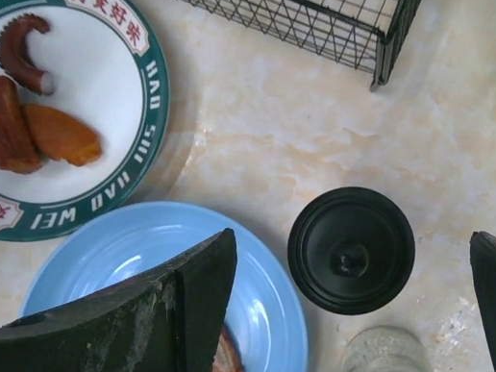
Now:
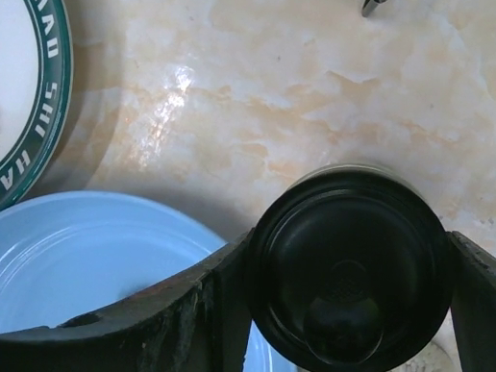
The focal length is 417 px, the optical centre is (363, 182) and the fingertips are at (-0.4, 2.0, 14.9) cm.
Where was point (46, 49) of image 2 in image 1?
[149, 103]
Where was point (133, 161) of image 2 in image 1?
[198, 183]
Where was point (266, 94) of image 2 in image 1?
[298, 141]
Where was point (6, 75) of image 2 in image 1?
[117, 119]
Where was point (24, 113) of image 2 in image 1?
[126, 146]
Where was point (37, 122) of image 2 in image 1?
[136, 152]
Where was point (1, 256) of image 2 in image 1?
[95, 247]
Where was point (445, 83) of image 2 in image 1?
[427, 140]
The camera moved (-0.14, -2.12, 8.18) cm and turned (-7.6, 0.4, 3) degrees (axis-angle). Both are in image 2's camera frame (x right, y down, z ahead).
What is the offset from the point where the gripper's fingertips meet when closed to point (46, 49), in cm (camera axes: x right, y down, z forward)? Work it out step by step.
In image 1: (149, 103)
Lens distortion: small
With the camera's turn undone = (149, 103) rotated by (7.6, -0.4, -3) degrees = (133, 56)
Parallax in x = 133 − 46 = 87 px
Pixels from centre = 133 − 363 = -230 px
Depth = (focal length × move right − pixels from centre × move ahead) ÷ parallax = (417 × (-0.14) − (-230) × 8.18) ÷ 87 = (-58.38 − (-1881.4)) ÷ 87 = 1823.02 ÷ 87 = 21.0 cm
Right of the camera ≈ -16.2 cm
Down from the camera ≈ -6.8 cm
Offset = (right, down, depth) − fingertips = (-16.2, -6.8, 21.0) − (-0.4, 2.0, 14.9) = (-15.8, -8.8, 6.1) cm
Between the fingers? no
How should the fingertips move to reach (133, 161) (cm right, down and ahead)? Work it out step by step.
In image 1: (198, 183)
Lens distortion: small
With the camera's turn undone = (198, 183) rotated by (7.6, -0.4, -3) degrees = (192, 136)
Parallax in x = 192 − 133 = 59 px
Pixels from centre = 192 − 363 = -171 px
Depth = (focal length × move right − pixels from centre × move ahead) ÷ parallax = (417 × (-0.14) − (-171) × 8.18) ÷ 59 = (-58.38 − (-1398.78)) ÷ 59 = 1340.4 ÷ 59 = 22.7 cm
Right of the camera ≈ -12.7 cm
Down from the camera ≈ -1.2 cm
Offset = (right, down, depth) − fingertips = (-12.7, -1.2, 22.7) − (-0.4, 2.0, 14.9) = (-12.3, -3.2, 7.8) cm
Between the fingers? no
